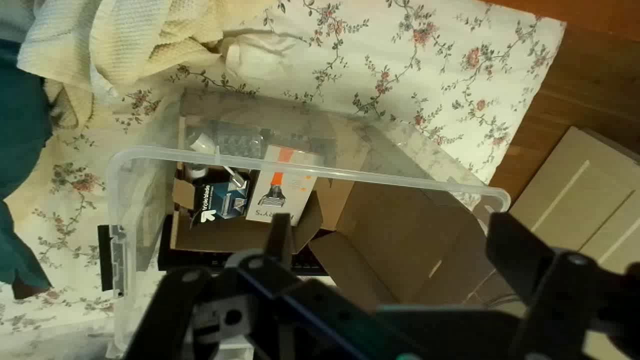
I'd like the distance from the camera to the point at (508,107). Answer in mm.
It's about 788 mm away.
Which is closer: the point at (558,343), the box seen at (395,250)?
The point at (558,343) is nearer.
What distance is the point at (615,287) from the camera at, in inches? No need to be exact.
I'd say 4 in.
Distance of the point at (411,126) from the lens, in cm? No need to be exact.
Depth: 75 cm.
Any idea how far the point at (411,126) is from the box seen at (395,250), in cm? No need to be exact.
roughly 26 cm
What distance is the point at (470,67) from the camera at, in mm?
About 714 mm.
